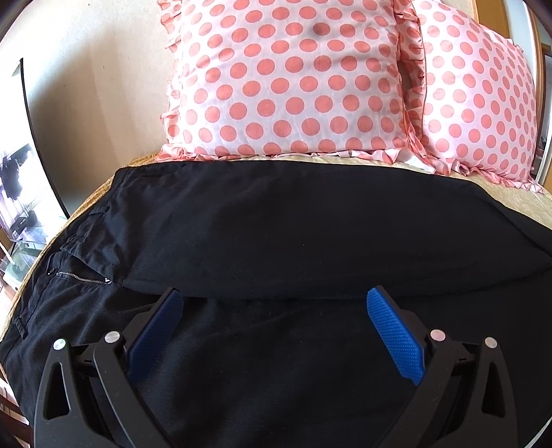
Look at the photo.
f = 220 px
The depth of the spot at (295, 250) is 16.8 cm.
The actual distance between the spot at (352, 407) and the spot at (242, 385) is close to 6.7 cm.
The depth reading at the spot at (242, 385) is 10.6 cm.
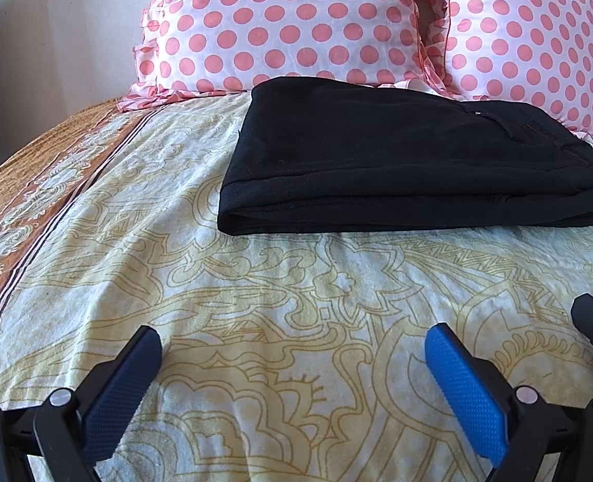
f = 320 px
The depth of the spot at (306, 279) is 13.9 cm.
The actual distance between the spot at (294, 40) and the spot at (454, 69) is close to 25.5 cm.
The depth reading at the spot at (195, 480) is 7.2 cm.
